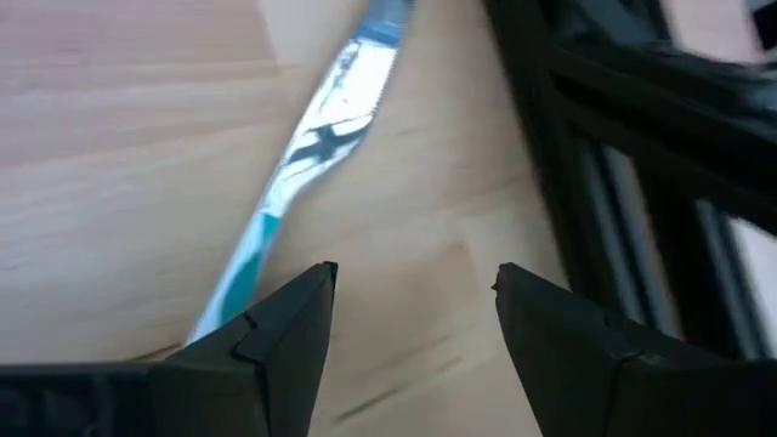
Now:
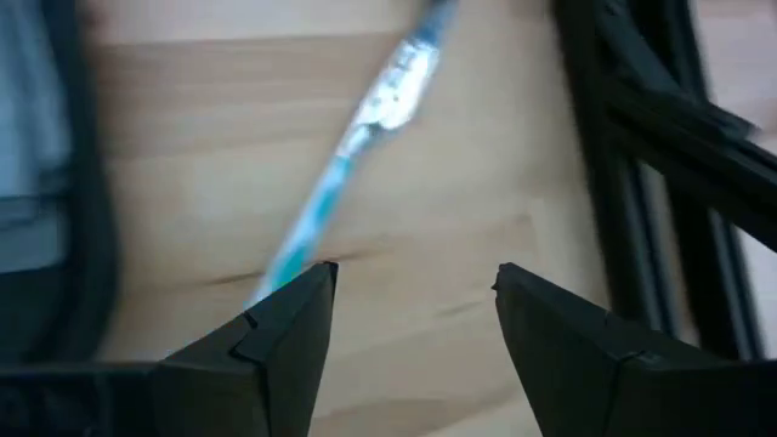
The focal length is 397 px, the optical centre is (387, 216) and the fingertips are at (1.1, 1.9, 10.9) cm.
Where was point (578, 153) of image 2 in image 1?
[523, 143]
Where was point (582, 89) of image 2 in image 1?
[519, 60]
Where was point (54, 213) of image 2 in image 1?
out of view
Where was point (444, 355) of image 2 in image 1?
out of view
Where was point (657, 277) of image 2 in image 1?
[642, 296]
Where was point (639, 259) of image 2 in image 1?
[618, 277]
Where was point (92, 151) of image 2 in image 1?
out of view
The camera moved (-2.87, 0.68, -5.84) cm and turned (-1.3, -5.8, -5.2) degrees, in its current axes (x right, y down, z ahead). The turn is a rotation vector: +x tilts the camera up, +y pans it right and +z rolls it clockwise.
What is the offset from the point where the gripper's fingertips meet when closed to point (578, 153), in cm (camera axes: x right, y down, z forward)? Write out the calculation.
Same point in image 1: (523, 143)
Lens distortion: small
Without the rotation = (523, 143) rotated by (1.3, 5.8, 5.2) degrees = (577, 145)
Parallax in y = 145 - 153 = -8 px, too small to triangulate
Depth: about 19.8 cm
Right of the camera = (x - centre x) * depth / focal length = (578 - 387) * 19.8 / 397 = 9.5 cm
Down from the camera = (y - centre y) * depth / focal length = (153 - 216) * 19.8 / 397 = -3.1 cm
Offset = (right, down, depth) - fingertips = (9.5, -3.1, 19.8) - (1.1, 1.9, 10.9) = (8.4, -5.0, 8.9) cm
Between the fingers? no
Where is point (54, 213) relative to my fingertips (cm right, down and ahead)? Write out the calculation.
Same point in image 1: out of view, so can't triangulate
Depth: about 12.1 cm
Right of the camera: about -10.3 cm
Down from the camera: about -0.1 cm
Offset = (right, down, depth) - fingertips = (-10.3, -0.1, 12.1) - (1.1, 1.9, 10.9) = (-11.4, -2.0, 1.2) cm
Between the fingers? no
